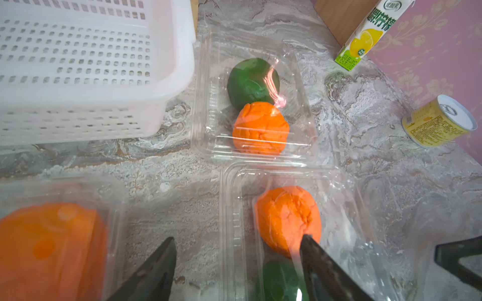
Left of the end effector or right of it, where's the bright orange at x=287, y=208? Right, no doubt.
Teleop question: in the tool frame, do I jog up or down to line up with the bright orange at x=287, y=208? Move down.
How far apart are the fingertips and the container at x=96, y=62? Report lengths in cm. I'd put it at 27.7 centimeters.
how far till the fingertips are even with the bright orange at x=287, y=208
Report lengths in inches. About 2.1 inches, forward only.
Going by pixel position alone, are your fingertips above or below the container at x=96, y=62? The fingertips appear below the container at x=96, y=62 in the image.
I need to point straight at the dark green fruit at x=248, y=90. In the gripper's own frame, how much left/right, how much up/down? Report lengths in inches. You'd move 0.5 inches right and 2.1 inches up.
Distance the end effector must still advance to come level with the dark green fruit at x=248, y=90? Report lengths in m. Close to 0.160 meters.
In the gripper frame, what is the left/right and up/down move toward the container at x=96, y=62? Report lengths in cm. Move the gripper 18.9 centimeters left and 8.2 centimeters up.
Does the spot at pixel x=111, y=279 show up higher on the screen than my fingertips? No.
